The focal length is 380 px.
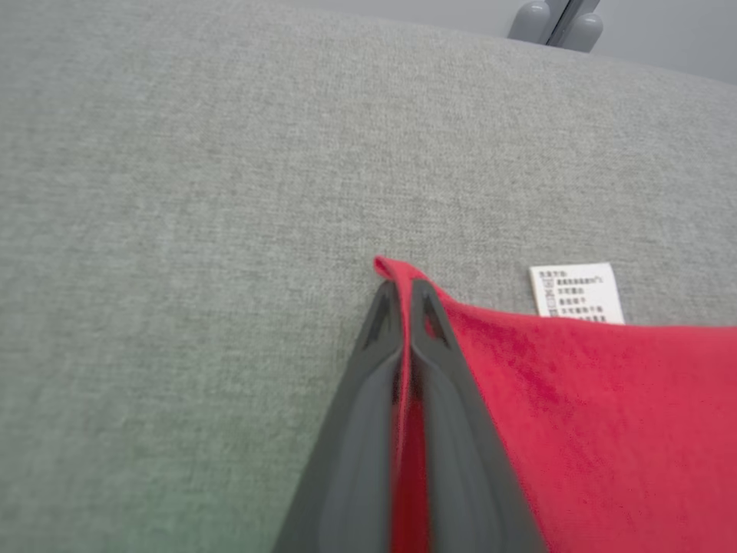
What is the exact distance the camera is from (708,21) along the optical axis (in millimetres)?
379

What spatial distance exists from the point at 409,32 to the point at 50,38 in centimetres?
15.1

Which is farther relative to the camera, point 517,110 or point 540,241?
point 517,110

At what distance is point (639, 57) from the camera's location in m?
0.43

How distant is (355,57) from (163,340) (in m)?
0.13

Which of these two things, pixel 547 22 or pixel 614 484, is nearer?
pixel 614 484

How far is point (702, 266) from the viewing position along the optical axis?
116 millimetres

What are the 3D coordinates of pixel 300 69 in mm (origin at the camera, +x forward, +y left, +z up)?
(153, 27, 84)

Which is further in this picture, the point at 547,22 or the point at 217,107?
the point at 547,22

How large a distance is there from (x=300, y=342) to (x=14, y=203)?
0.10m

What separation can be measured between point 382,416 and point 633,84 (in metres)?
0.20

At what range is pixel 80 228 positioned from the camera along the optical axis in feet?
0.38

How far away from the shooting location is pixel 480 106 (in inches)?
5.85

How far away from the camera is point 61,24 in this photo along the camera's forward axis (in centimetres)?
16.4

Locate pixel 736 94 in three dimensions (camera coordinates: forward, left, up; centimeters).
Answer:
(17.4, -20.1, 10.0)

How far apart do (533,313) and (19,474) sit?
0.13m

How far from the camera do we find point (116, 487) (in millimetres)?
88

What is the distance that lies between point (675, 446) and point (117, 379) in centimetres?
14.1

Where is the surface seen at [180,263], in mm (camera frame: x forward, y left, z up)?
(111, 52, 4)

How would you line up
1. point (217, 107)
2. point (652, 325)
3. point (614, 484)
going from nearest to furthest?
point (614, 484)
point (652, 325)
point (217, 107)

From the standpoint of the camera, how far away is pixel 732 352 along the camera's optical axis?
0.323 ft

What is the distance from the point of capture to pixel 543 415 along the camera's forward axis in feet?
0.30

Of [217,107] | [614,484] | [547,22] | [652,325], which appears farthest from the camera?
[547,22]
